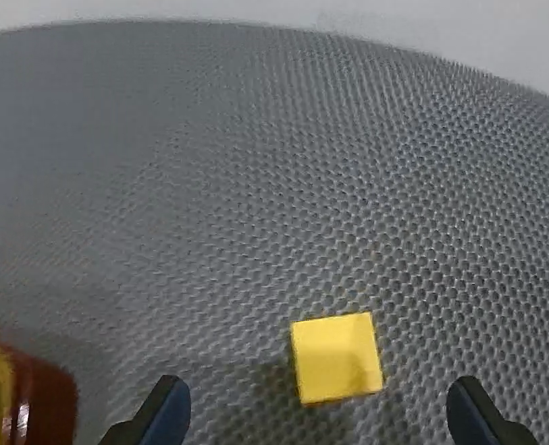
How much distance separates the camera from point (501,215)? The camera is separated from point (501,215) by 20.9 centimetres.
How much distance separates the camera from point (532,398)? The camera is separated from point (532,398) by 15.8 centimetres.
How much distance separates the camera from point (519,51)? The camera is separated from point (519,51) by 24.0 centimetres.
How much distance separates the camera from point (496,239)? The camera is separated from point (496,239) by 20.1 centimetres.
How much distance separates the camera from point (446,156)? The camera is separated from point (446,156) by 23.0 centimetres.
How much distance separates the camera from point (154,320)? The camera is separated from point (154,320) by 19.5 centimetres.
